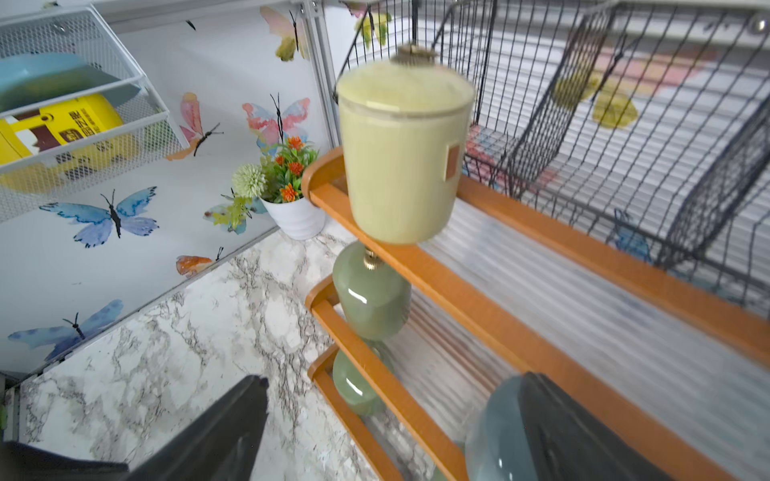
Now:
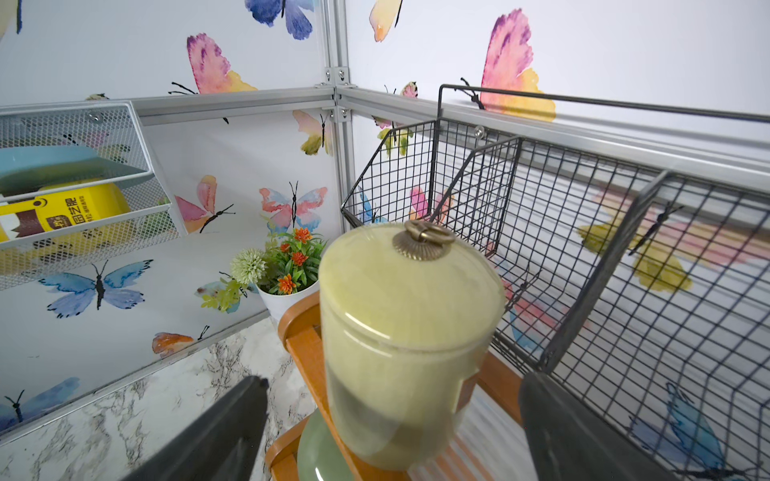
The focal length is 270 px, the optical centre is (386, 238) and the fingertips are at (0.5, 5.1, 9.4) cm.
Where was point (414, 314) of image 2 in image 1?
[412, 94]
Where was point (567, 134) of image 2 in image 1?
out of view
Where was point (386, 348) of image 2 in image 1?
[396, 119]
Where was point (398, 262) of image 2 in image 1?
[396, 68]
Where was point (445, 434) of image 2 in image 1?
[442, 210]
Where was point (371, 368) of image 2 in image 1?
[386, 142]
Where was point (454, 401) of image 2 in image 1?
[444, 166]
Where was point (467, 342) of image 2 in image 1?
[450, 110]
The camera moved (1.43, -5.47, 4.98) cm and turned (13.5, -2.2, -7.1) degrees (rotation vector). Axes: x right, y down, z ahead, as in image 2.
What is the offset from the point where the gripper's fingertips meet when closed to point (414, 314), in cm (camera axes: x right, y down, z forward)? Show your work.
Match in image 1: (412, 94)
Lens distortion: small, but non-square pixels can throw off triangulation
Depth ≈ 9.1 cm
Right of the camera ≈ 0.9 cm
Down from the camera ≈ 2.4 cm
From the fingertips = (right, down, depth) − fingertips = (0.9, 2.4, 9.1) − (0.5, 5.1, 9.4) = (0.4, -2.7, -0.3) cm
Is that point where the fingertips would close? no
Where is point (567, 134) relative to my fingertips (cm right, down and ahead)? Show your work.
Match in image 1: out of view, so can't triangulate
Depth ≈ 23.5 cm
Right of the camera ≈ 15.7 cm
Down from the camera ≈ -8.5 cm
From the fingertips = (right, down, depth) − fingertips = (15.7, -8.5, 23.5) − (0.5, 5.1, 9.4) = (15.2, -13.6, 14.1) cm
Is that point where the fingertips would close? no
